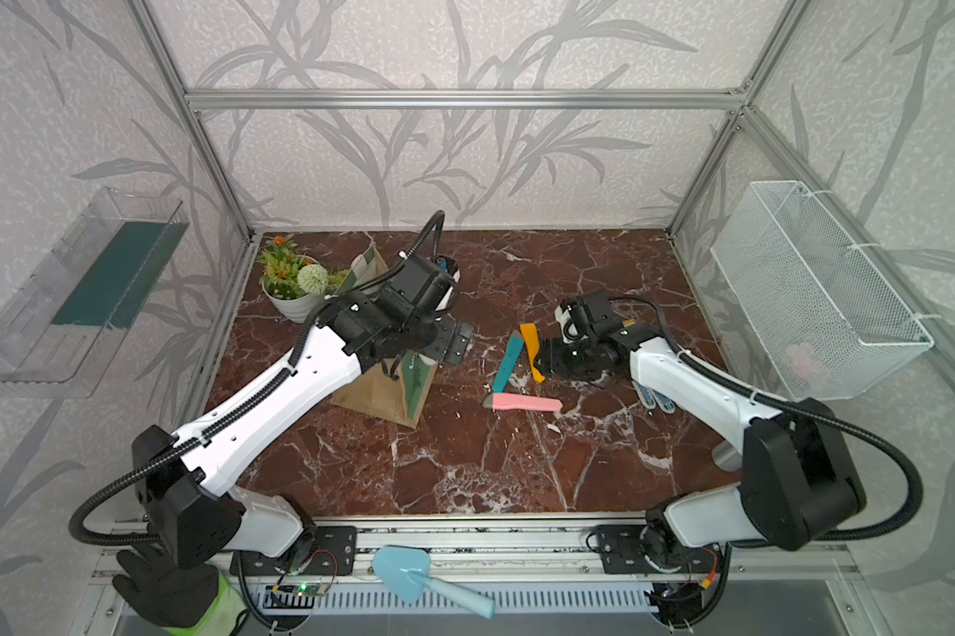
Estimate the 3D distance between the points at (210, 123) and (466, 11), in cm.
61.2
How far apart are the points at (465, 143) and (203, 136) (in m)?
0.596
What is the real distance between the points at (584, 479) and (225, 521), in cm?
62.8
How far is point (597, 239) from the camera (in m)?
1.220
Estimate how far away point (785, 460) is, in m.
0.425
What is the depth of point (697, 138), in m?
1.066
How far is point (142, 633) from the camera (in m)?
0.684
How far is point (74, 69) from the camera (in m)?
0.701
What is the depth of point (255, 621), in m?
0.687
